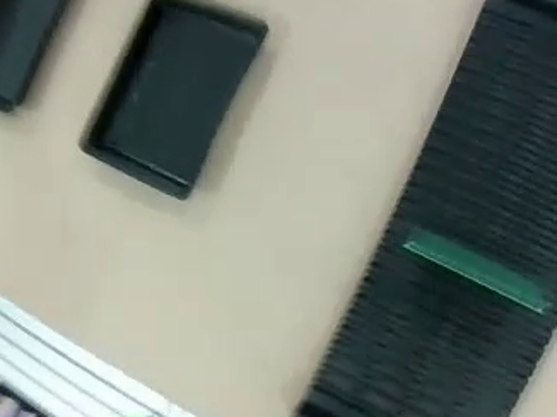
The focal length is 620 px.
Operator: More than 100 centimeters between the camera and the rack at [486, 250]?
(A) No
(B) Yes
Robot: (A) No
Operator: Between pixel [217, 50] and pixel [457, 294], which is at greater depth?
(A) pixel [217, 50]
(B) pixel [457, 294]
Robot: (A) pixel [217, 50]
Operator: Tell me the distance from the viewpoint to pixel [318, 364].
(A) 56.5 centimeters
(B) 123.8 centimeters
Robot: (A) 56.5 centimeters
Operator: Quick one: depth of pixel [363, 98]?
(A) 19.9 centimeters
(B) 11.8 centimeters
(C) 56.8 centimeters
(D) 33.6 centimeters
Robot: (C) 56.8 centimeters
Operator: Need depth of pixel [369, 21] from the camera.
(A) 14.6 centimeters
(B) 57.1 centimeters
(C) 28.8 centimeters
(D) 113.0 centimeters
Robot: (B) 57.1 centimeters
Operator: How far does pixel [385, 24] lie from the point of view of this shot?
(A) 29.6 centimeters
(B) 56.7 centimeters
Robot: (B) 56.7 centimeters
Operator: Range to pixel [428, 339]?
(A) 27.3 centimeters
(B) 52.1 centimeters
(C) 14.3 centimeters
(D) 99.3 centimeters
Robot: (B) 52.1 centimeters
